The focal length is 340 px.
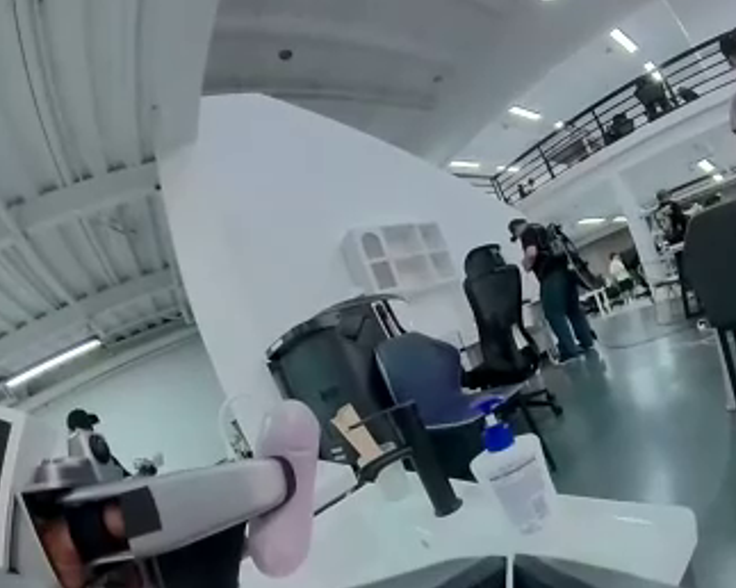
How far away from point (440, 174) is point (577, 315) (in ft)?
7.01

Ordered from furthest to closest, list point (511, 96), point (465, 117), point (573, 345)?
1. point (465, 117)
2. point (511, 96)
3. point (573, 345)

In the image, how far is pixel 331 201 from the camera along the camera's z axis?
3146mm

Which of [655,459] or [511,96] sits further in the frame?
[511,96]

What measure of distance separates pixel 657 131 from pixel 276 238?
15.525ft

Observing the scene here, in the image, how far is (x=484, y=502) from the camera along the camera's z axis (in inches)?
15.25

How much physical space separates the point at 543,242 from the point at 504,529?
9.809ft

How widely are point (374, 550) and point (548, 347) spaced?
3.18 m

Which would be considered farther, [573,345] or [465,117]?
[465,117]

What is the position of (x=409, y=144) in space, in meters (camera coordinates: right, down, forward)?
(0.702, -3.124, 7.371)

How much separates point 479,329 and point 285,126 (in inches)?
103.00

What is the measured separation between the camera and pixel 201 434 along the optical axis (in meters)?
3.40

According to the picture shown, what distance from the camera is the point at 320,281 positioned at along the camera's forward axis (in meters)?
2.82

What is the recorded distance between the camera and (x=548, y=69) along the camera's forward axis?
5.21 meters

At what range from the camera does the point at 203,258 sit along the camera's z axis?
6.133 ft

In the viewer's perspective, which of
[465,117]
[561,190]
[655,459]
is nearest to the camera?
[655,459]

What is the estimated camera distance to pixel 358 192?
10.801 ft

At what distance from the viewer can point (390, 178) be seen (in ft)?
11.48

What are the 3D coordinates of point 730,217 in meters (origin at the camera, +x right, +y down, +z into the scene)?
(0.946, -0.298, 0.626)

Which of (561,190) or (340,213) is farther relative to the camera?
(561,190)

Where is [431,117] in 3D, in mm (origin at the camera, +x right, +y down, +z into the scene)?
(1041, -3523, 6817)

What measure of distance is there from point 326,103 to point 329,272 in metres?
4.80

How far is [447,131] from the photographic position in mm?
6994
